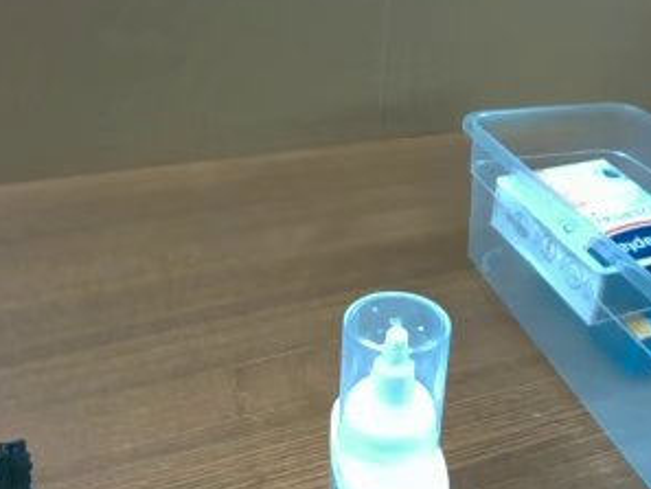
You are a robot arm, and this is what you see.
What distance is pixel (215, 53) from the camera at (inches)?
22.8
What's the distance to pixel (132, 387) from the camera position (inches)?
15.0
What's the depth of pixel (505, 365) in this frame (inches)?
15.2
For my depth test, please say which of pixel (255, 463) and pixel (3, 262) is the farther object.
pixel (3, 262)
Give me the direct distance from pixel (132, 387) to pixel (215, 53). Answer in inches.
11.9
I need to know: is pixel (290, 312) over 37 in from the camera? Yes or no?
No
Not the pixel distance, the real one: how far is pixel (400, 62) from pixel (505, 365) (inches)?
13.2
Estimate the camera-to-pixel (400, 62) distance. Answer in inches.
24.8
